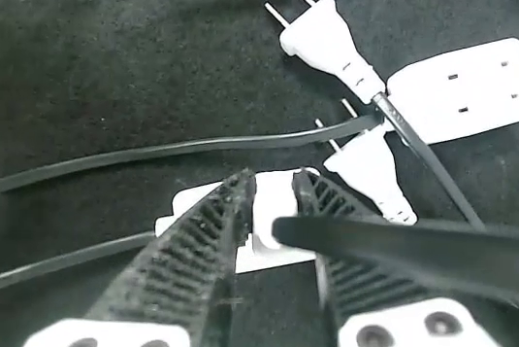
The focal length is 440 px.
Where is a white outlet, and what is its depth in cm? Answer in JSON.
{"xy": [472, 90], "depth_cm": 15.5}
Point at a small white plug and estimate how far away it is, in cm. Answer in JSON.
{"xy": [317, 37], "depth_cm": 15.0}
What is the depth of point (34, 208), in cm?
14.9
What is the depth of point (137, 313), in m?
0.082
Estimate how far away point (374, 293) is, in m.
0.086
